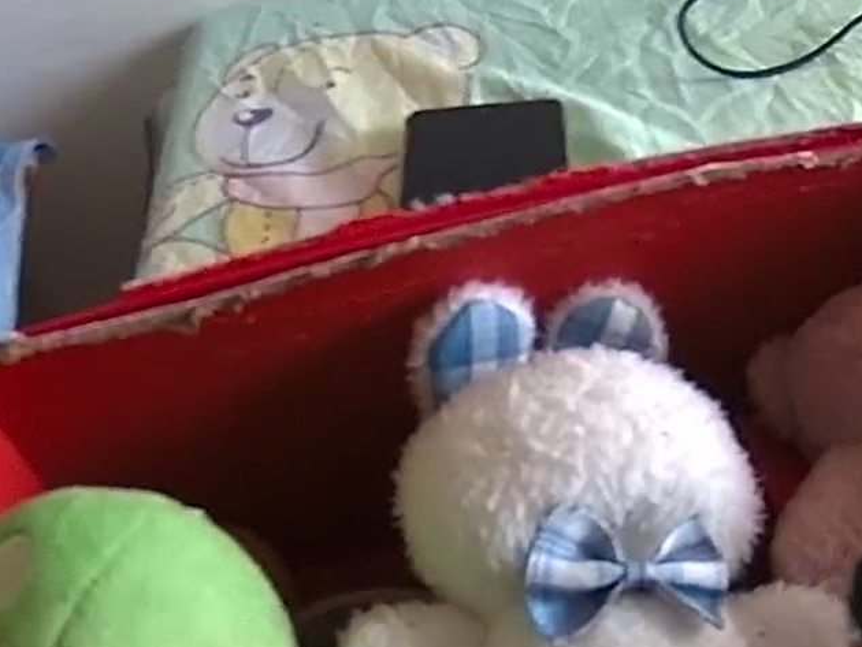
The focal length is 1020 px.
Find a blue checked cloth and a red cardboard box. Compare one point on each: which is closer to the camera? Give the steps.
Blue checked cloth: pixel (578, 568), depth ≈ 19.1 cm
Red cardboard box: pixel (244, 389), depth ≈ 25.0 cm
Comparison: 19.1 < 25.0
Closer: blue checked cloth
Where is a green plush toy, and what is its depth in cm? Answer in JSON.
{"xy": [84, 587], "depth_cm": 16.6}
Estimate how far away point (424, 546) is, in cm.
20.2
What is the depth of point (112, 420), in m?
0.250
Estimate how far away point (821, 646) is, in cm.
19.8
